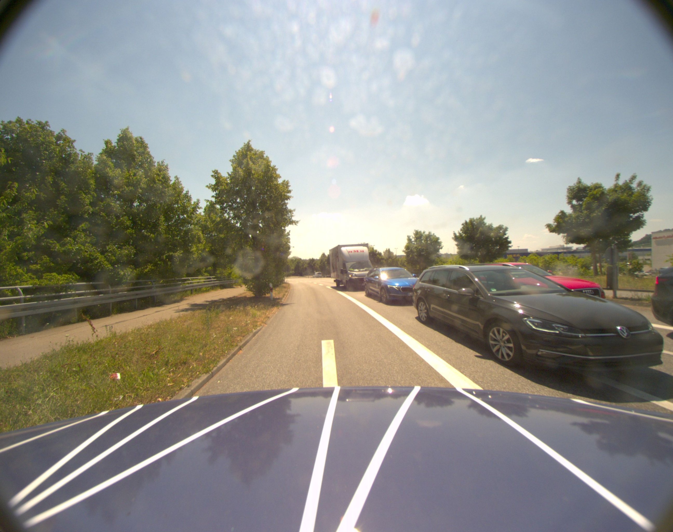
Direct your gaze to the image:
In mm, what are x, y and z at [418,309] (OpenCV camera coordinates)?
(2092, 1055, 6114)

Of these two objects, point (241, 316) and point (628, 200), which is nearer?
point (241, 316)

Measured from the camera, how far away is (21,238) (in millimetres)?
6791

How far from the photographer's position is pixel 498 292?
16.0ft

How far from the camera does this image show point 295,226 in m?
13.0

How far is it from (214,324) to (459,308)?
6186 mm

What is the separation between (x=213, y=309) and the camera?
980 centimetres

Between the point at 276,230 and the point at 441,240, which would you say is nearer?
the point at 276,230

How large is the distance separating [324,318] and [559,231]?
23370 mm

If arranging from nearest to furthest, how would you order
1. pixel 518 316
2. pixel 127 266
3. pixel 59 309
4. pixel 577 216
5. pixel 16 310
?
pixel 518 316 → pixel 16 310 → pixel 59 309 → pixel 127 266 → pixel 577 216

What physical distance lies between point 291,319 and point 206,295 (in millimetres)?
11248

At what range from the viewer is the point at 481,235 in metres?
32.1

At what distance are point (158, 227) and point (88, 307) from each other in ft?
20.1

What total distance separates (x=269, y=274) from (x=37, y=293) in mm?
7973

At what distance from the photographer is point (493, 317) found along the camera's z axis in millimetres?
3596

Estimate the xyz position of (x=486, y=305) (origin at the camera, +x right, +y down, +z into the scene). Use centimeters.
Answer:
(238, 59, 378)

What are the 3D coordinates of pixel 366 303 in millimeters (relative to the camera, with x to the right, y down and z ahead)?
(1298, 1565, 10602)

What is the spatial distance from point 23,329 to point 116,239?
4.56m

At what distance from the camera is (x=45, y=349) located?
5066 millimetres

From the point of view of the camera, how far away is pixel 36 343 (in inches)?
219

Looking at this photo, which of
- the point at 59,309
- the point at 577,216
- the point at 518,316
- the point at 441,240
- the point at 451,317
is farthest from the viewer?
the point at 441,240

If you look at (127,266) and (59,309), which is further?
(127,266)

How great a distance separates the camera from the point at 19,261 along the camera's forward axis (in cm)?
644
